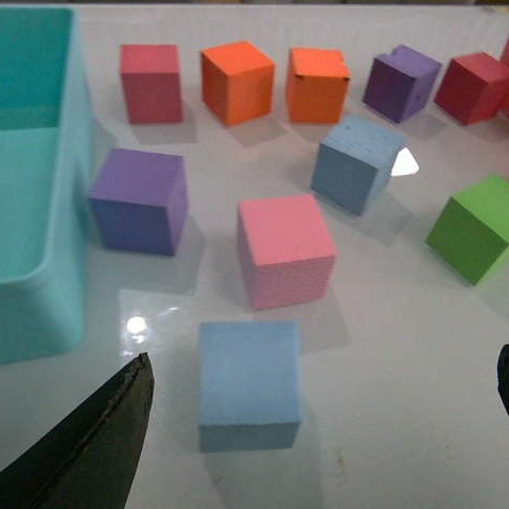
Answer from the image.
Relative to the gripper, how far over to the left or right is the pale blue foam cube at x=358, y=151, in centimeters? right 6.5 centimeters
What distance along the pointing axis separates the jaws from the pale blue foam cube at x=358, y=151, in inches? around 11.5 inches
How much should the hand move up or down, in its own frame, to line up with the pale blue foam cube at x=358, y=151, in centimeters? down 3.3 centimeters
